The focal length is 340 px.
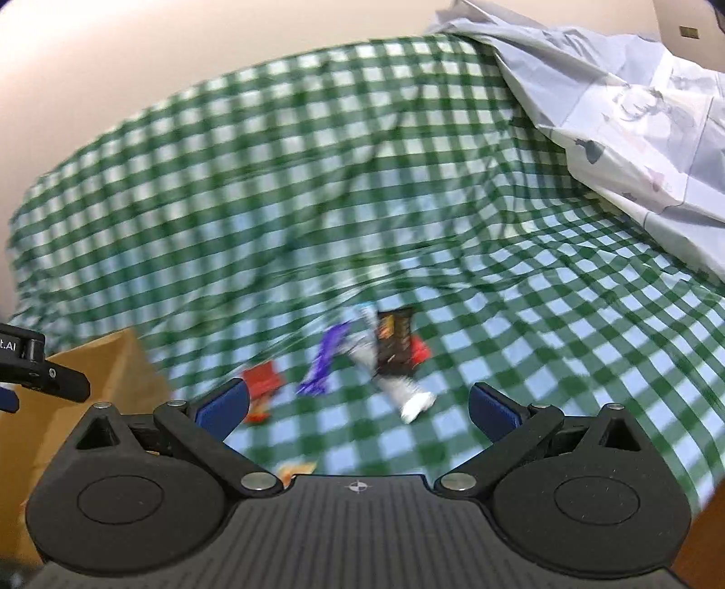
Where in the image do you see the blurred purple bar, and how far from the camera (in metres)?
(324,363), 0.422 metres

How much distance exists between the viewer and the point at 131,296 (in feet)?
1.857

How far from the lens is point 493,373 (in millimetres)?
368

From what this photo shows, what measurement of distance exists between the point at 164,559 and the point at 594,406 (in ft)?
1.212

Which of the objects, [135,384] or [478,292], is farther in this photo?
[478,292]

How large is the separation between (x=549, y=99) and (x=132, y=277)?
939 mm

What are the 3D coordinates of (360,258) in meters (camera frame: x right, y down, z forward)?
(0.001, -0.080, 0.602)

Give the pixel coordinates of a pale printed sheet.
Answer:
(635,118)

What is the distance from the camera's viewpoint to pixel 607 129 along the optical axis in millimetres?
504

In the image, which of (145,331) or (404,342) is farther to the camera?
(145,331)

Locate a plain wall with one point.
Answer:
(136, 50)

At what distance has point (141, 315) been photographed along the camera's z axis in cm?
57.3

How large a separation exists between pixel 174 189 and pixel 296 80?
303 millimetres

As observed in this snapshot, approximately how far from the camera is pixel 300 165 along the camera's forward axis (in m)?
0.564

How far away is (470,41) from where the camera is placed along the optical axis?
55.4 cm

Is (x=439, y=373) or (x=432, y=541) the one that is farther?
(x=439, y=373)

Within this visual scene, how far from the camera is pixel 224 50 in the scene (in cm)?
55.0

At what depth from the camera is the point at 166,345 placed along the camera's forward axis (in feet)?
1.733

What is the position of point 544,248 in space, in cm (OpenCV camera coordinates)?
(33.5, -9.9, 54.5)

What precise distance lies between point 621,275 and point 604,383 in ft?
0.813
